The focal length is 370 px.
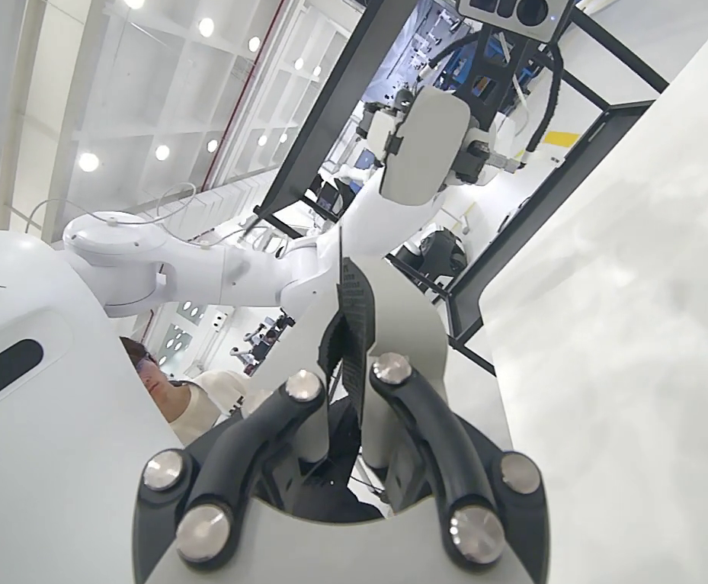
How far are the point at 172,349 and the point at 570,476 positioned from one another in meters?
4.558

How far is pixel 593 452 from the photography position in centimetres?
27.4

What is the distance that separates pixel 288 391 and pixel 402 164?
0.500ft

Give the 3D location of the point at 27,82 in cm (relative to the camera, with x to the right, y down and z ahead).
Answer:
(-243.4, -153.7, 254.7)

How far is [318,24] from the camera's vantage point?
413.5 cm

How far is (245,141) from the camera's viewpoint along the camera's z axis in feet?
15.447

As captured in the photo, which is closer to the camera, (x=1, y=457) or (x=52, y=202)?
(x=1, y=457)

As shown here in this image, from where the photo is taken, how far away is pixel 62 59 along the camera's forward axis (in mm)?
2474

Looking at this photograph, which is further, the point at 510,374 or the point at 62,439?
the point at 510,374

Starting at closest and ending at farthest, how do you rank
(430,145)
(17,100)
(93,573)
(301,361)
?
(301,361) < (430,145) < (93,573) < (17,100)

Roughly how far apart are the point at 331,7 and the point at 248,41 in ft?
3.335

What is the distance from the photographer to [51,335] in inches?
12.17

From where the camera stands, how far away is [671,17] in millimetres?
1548

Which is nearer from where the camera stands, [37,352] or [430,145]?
[430,145]

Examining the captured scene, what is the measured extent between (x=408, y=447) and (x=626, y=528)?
0.239m

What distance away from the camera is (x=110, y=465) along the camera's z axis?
33.0 cm

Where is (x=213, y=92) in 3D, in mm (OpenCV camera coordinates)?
(-1646, -2275, 4121)

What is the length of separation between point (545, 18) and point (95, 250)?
50.4 cm

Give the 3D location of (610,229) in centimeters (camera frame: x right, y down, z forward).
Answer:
(27.6, -6.4, 39.1)

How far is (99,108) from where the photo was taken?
10.053 feet

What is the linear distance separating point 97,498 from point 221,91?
4.792 m

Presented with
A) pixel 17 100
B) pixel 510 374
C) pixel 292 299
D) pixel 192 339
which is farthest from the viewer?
pixel 192 339

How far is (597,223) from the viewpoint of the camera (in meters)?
0.416
